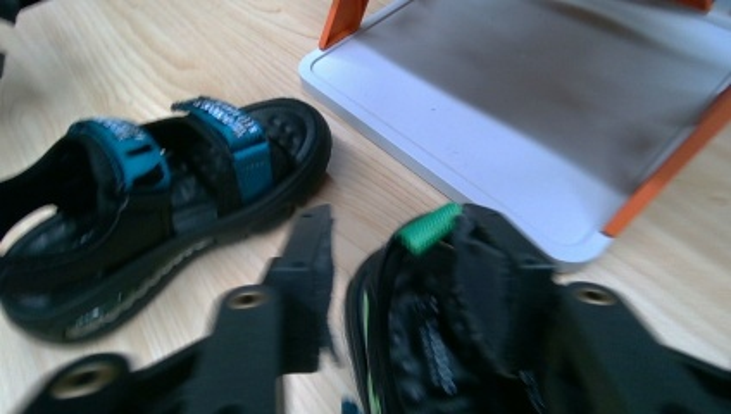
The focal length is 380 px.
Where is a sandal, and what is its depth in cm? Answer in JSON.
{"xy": [161, 188], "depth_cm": 16.8}
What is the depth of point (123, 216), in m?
0.159
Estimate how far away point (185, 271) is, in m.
0.214
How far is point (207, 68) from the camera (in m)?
0.314
